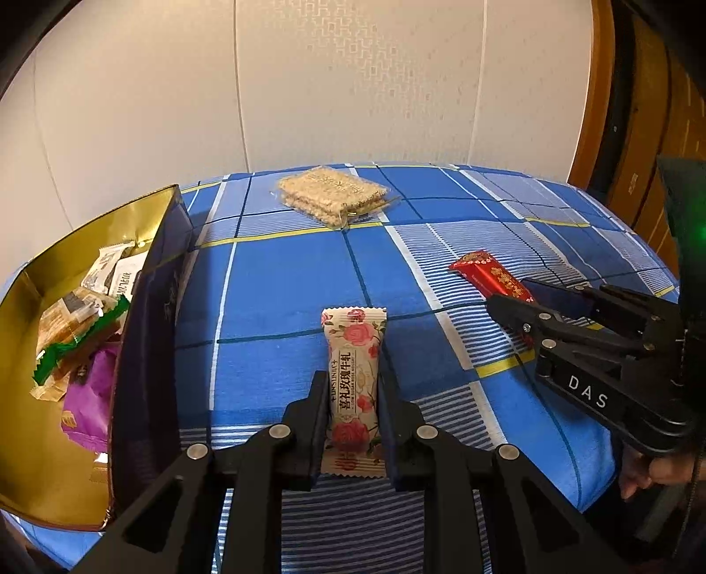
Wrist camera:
Along the viewing direction, how far away is the point at (204, 316)? Answer in centimetres. Answer: 15.6 cm
Along the viewing direction, how far away is the floral-wrapped nougat bar located at (354, 379)? Answer in centimetres. Answer: 11.0 cm
Along the viewing direction, how far away is the blue plaid cloth located at (283, 283)? Answer in centimetres. Answer: 17.8 cm
Along the viewing direction, how far away is the point at (269, 393)? Answer in centimetres. Answer: 12.4 cm
Along the viewing direction, how far away is the point at (351, 190)? Answer in centimetres. Answer: 24.0 cm
